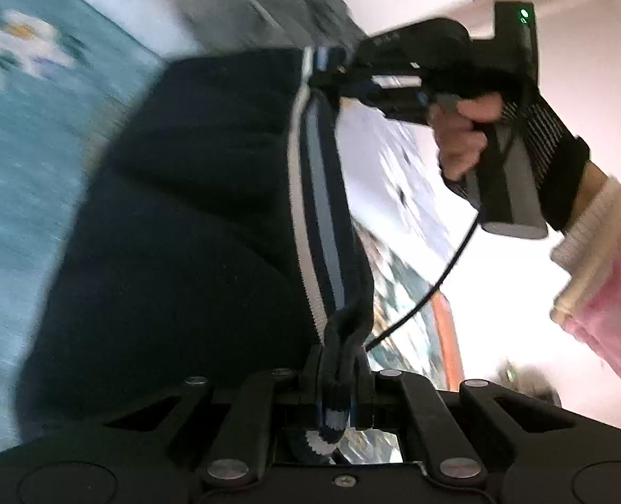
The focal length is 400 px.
| pixel x=485, y=253 ↔ pixel x=547, y=15 distance (meters) | 2.2 |
| pixel x=616, y=78 or pixel x=351, y=406 farther away | pixel x=616, y=78 |
| camera distance pixel x=547, y=15 minus pixel x=384, y=1 (meters) | 0.7 |
